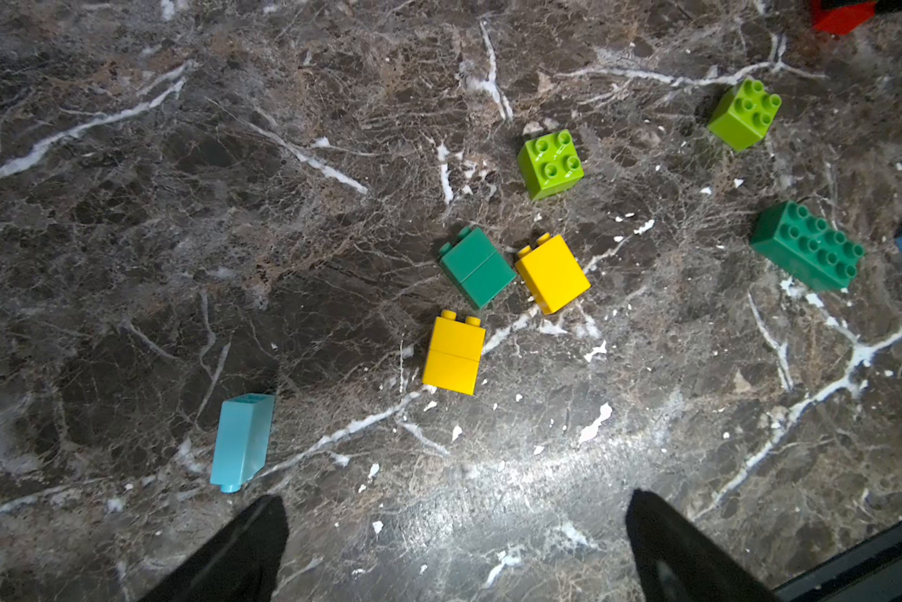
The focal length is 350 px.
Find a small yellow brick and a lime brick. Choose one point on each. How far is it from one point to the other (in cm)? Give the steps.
Small yellow brick: at (553, 275), depth: about 22.6 cm
Lime brick: at (746, 110), depth: about 24.7 cm
Gap in the image plane: about 17.9 cm
Depth gap = 24.7 - 22.6 = 2.1 cm
Straight-line distance = sqrt(gap in the image plane^2 + depth gap^2) = sqrt(17.9^2 + 2.1^2) = 18.0 cm
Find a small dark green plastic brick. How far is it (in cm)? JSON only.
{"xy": [813, 251], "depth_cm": 24.3}
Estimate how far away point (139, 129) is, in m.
0.220
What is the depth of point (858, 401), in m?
0.261
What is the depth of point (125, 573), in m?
0.196
